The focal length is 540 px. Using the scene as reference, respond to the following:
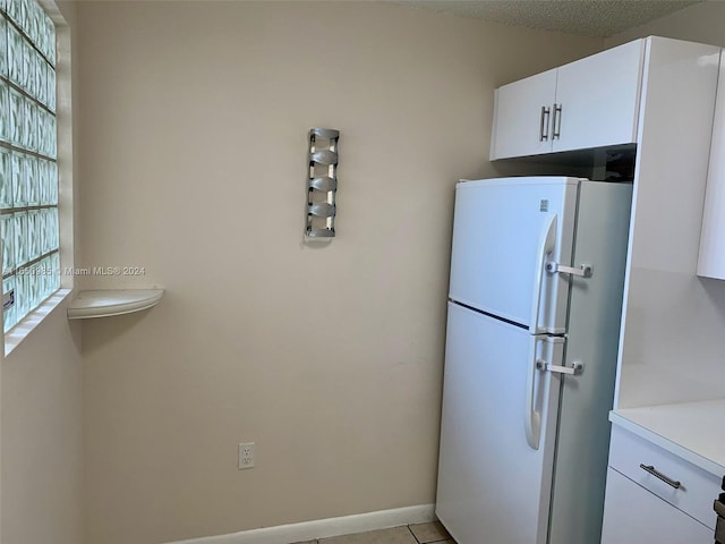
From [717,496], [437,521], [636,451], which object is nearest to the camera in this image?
[717,496]

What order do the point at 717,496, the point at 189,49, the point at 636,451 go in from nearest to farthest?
the point at 717,496, the point at 636,451, the point at 189,49

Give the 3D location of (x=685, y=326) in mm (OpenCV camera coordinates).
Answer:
(1125, 191, 1882)

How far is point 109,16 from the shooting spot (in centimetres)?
201

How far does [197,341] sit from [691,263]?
188 cm

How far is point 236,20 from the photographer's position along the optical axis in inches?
85.1

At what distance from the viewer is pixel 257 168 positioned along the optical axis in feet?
7.38

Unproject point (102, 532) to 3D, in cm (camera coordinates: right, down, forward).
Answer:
(-108, 108, 224)

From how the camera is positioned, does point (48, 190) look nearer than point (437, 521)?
Yes

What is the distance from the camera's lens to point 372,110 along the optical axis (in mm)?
2387

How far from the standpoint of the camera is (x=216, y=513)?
2.37m

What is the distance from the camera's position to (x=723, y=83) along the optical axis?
1763mm

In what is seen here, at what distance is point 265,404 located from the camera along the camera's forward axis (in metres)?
2.38

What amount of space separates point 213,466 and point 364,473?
70 cm

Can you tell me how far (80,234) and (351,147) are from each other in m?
1.14

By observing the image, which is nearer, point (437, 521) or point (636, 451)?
point (636, 451)

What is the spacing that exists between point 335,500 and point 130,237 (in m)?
1.51

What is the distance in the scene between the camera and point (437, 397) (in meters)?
2.64

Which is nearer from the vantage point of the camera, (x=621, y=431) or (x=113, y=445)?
(x=621, y=431)

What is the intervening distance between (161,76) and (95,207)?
1.86 ft

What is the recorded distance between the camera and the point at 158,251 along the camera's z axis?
7.09ft

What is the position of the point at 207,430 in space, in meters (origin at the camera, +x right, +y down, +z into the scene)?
(-0.66, 0.68, 2.32)

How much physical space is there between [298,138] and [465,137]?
0.79 meters
